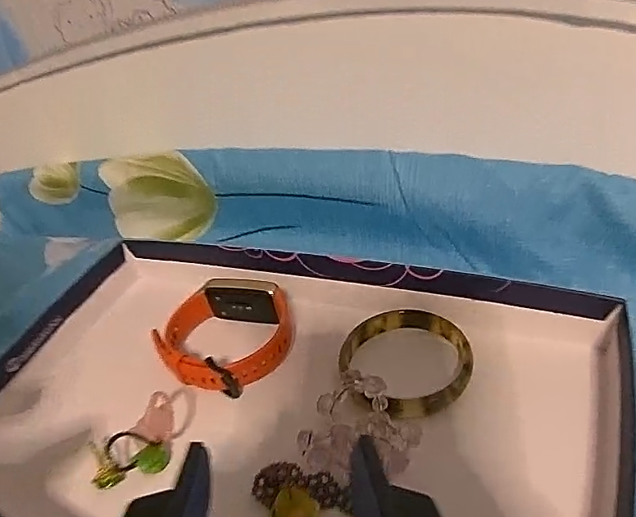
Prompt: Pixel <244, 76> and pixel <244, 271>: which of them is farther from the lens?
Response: Pixel <244, 76>

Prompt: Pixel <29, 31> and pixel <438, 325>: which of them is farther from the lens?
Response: Pixel <29, 31>

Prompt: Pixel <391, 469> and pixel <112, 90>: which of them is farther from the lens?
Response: Pixel <112, 90>

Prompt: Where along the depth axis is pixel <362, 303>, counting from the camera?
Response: Approx. 0.255 m

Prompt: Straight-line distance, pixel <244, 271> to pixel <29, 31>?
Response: Approx. 0.328 m

